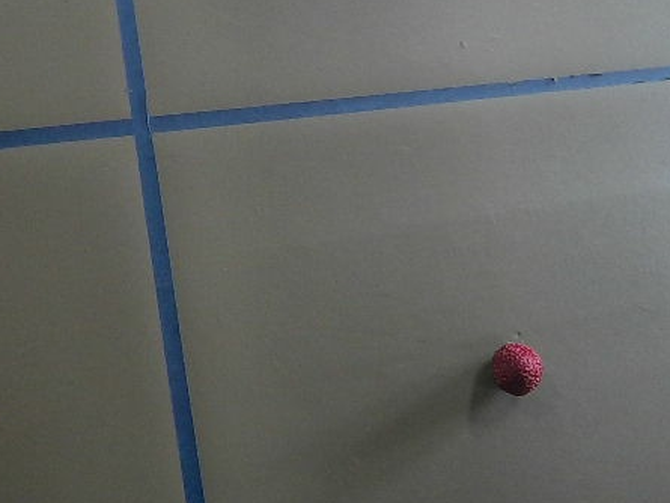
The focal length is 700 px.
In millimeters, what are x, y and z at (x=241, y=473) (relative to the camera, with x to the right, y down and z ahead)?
(-52, 124, 399)

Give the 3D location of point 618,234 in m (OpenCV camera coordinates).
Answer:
(0.187, -0.011, 0.452)

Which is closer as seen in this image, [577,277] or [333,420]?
[333,420]

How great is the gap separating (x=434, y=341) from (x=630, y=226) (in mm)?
156

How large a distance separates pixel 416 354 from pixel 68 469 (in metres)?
0.201

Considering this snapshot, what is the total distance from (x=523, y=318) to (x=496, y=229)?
0.059 m

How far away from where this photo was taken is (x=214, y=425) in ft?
1.312

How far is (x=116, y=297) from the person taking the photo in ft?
1.311

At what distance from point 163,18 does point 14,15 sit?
0.267 feet

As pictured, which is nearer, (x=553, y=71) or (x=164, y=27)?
(x=164, y=27)

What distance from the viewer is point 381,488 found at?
1.343 ft

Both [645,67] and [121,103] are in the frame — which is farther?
[645,67]

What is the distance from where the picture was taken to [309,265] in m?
0.418

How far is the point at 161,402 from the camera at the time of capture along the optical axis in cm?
39.7

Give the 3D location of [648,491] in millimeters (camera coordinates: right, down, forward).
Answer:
(198, 153, 434)

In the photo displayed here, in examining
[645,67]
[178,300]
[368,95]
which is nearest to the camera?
[178,300]

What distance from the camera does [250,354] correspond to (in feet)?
1.335

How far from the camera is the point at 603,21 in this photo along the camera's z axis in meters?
0.468

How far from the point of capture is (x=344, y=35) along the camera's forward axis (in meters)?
0.437

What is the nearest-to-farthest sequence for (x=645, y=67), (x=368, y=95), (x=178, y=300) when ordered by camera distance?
(x=178, y=300), (x=368, y=95), (x=645, y=67)

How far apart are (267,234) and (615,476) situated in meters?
0.264

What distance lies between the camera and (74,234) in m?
0.400

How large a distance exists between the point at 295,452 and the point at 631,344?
0.225m
